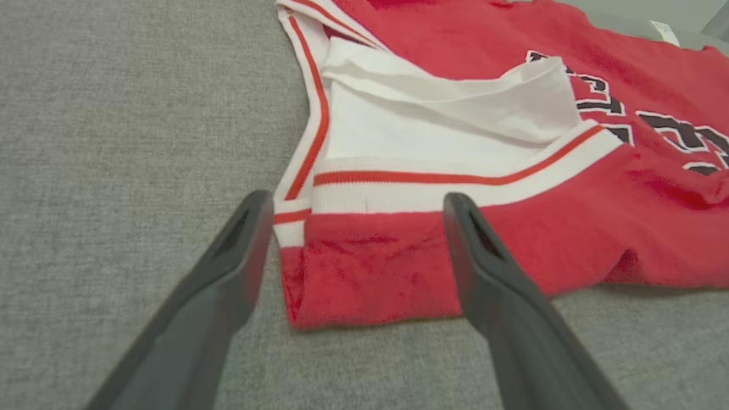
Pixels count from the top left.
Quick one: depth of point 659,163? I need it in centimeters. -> 20.5 centimetres.
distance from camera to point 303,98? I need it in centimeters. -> 18.3 centimetres.
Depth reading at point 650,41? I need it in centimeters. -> 35.8 centimetres.
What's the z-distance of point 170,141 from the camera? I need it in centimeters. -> 14.9 centimetres.
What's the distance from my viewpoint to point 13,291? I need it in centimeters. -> 10.7 centimetres.
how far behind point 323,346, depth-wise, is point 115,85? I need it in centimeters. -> 3.5 centimetres.
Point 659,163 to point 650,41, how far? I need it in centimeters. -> 22.2 centimetres.
